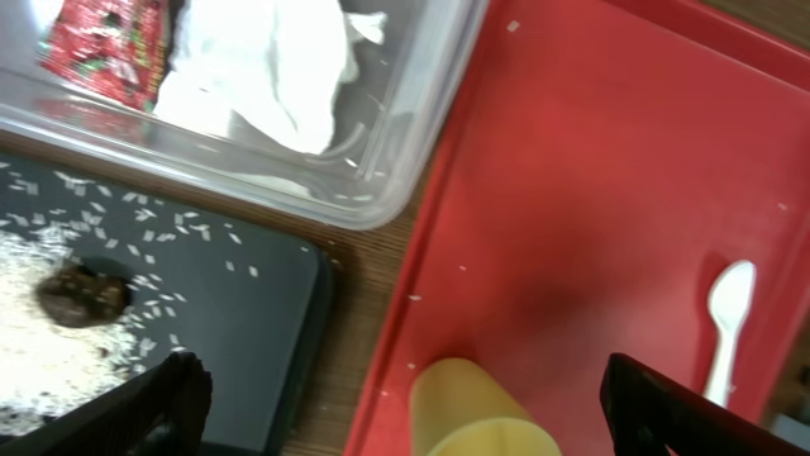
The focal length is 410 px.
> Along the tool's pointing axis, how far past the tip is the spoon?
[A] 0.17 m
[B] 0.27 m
[A]
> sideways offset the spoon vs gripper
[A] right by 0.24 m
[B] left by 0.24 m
[A]
